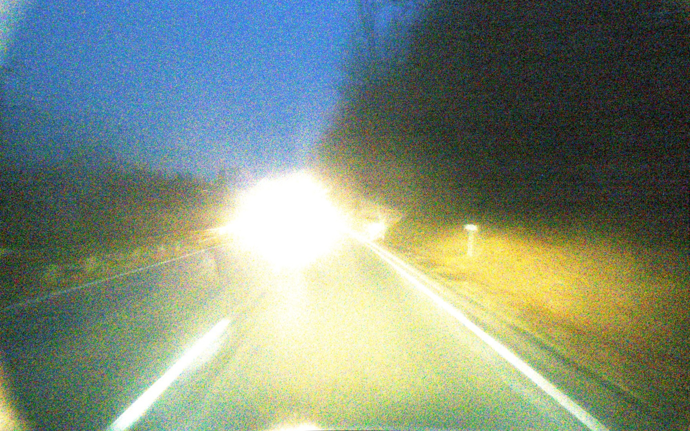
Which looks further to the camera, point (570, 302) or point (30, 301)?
point (30, 301)

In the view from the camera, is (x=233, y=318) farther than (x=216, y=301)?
No

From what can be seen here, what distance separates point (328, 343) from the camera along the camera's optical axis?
6890 millimetres

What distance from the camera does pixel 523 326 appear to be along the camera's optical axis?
24.8 ft

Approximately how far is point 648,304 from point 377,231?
3149 centimetres

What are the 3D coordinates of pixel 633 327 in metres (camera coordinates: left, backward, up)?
(-3.42, -7.02, -1.33)

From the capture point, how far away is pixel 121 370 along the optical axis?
5471mm

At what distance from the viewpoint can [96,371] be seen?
5.66 meters

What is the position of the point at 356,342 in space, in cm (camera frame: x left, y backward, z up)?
(-7, -688, -148)

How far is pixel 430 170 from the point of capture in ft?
135

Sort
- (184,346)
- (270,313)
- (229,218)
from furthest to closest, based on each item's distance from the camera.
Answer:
(229,218), (270,313), (184,346)

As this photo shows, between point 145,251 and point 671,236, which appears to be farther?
point 145,251

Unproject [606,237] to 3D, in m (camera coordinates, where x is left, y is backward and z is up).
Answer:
(-4.57, -10.38, -0.43)

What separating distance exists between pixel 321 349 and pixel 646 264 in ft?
16.7

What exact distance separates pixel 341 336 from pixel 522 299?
4027mm

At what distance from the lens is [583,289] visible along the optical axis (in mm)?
9063

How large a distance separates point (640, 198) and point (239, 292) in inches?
319

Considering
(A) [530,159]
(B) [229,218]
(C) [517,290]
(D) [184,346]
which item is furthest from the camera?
(B) [229,218]

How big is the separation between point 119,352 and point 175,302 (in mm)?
3561

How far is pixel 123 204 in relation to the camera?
56.7m

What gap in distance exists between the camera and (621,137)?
13521mm

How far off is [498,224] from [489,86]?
8968 mm

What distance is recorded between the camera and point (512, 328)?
25.4ft
